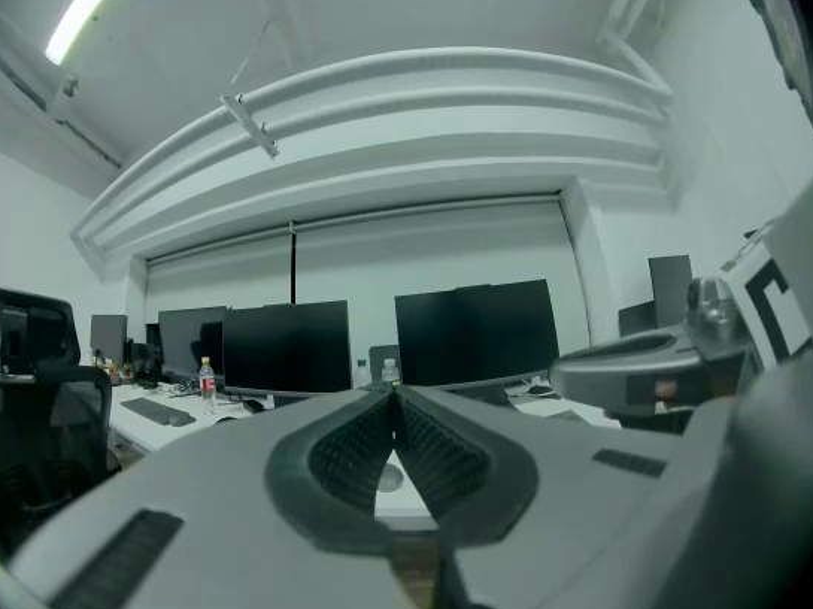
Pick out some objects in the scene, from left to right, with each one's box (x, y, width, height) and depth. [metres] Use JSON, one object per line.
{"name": "white roller blind", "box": [146, 236, 145, 86], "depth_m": 1.352}
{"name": "black computer monitor", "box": [224, 302, 128, 95], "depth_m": 0.715}
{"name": "white roller blind", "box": [297, 200, 292, 164], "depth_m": 1.270}
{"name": "black computer monitor", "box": [395, 279, 163, 111], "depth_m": 0.684}

